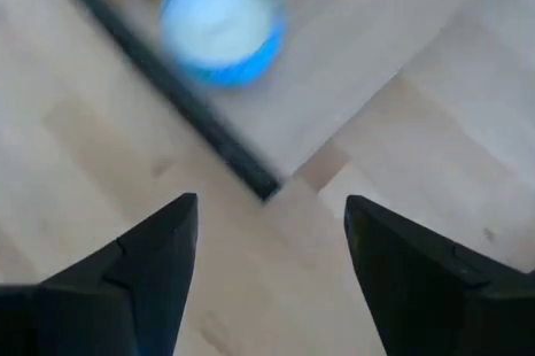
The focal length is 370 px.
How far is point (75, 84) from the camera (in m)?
0.377
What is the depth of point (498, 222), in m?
0.332
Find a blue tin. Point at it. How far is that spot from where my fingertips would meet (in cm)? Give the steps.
Where the fingertips would meet: at (276, 211), depth: about 10.9 cm
Blue tin: at (233, 75), depth: about 18.7 cm
Forward = object depth - fingertip depth = 18.7 - 10.9 = 7.8 cm
Right of the fingertips: about -1.4 cm
Down from the fingertips: about -5.5 cm
Straight-line distance = sqrt(forward^2 + right^2 + down^2) = sqrt(7.8^2 + (-1.4)^2 + (-5.5)^2) = 9.6 cm
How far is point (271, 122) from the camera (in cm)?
20.9
